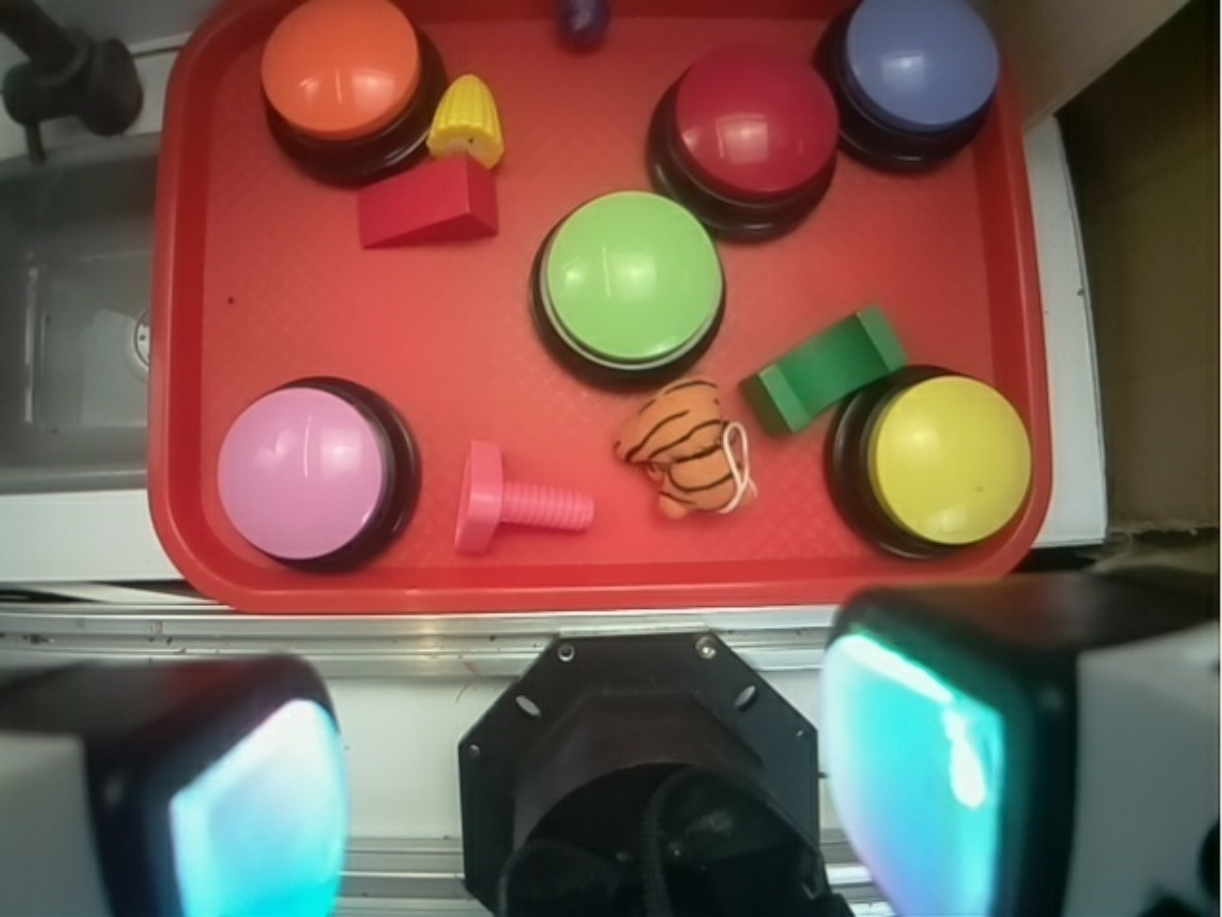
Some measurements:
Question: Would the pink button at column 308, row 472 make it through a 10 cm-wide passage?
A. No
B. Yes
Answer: B

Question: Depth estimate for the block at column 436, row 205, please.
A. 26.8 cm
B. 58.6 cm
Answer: A

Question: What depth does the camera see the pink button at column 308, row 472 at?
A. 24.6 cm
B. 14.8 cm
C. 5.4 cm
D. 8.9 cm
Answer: A

